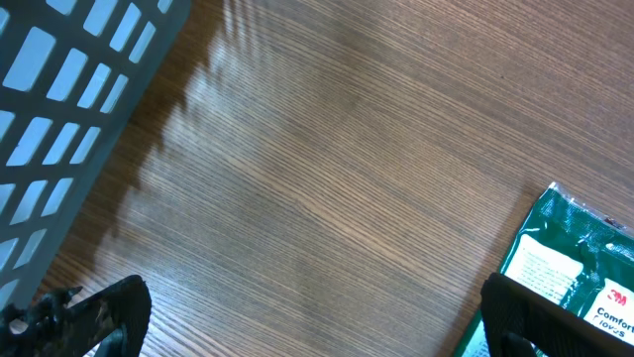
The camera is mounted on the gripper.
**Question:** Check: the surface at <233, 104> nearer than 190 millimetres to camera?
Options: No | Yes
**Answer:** No

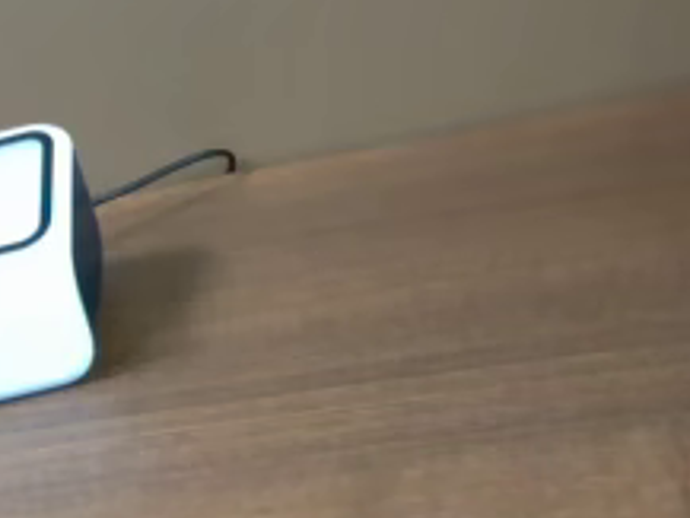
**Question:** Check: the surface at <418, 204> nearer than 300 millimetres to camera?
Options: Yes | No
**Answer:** No

